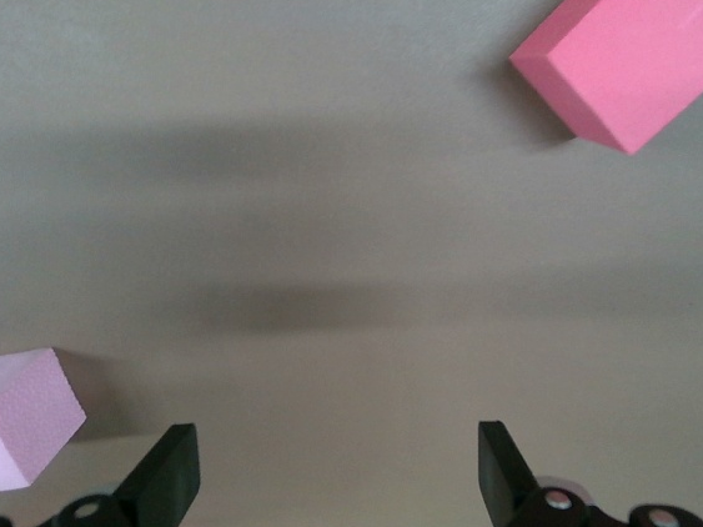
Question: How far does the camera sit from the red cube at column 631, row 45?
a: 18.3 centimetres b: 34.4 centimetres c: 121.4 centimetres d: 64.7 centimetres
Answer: a

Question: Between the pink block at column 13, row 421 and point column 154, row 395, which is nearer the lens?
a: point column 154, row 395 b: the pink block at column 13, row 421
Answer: b

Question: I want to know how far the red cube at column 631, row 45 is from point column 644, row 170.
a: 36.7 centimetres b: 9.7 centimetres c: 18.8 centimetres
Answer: b

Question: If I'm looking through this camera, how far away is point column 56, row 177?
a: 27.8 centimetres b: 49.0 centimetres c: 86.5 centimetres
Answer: a

